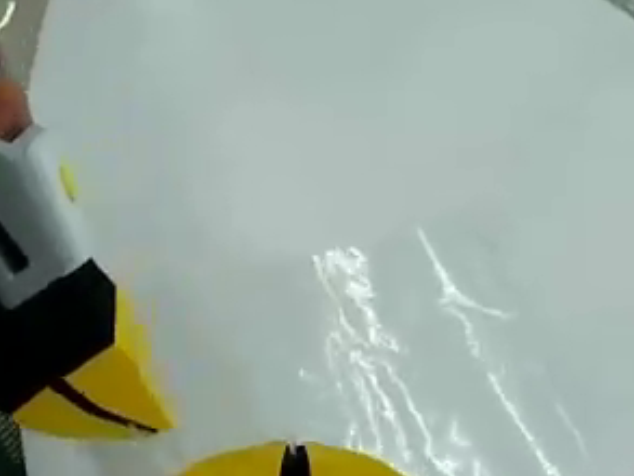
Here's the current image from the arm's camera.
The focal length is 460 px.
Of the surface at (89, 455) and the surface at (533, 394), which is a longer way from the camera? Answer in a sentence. Seen from the camera, of the surface at (89, 455) and the surface at (533, 394) the further one is the surface at (533, 394).
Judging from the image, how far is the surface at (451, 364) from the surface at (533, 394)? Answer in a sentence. In the real scene, the surface at (451, 364) and the surface at (533, 394) are separated by 2.0 inches, point to point.
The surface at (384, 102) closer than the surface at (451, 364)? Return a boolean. False
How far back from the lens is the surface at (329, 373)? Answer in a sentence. Looking through the camera, the surface at (329, 373) is about 8.3 inches away.
